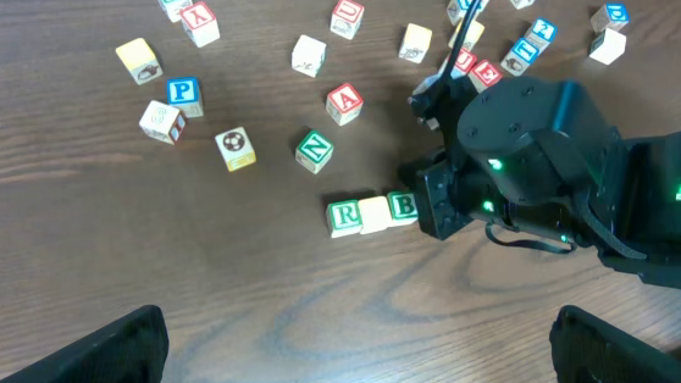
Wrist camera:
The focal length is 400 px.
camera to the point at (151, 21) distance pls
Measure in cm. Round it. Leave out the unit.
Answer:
46
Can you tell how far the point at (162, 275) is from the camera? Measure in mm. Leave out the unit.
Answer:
384
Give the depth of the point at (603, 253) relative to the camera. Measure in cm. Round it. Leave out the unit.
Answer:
24
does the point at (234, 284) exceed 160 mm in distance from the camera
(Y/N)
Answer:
Y
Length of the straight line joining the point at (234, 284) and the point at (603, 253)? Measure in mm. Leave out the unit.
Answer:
311
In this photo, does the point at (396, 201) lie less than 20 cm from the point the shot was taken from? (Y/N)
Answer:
N
